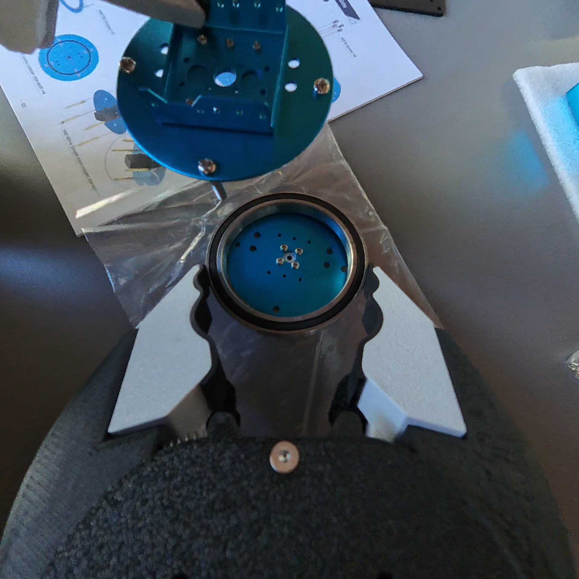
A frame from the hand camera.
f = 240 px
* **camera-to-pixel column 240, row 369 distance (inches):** 5.8
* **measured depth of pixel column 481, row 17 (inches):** 8.6
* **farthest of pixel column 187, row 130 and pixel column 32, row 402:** pixel column 32, row 402
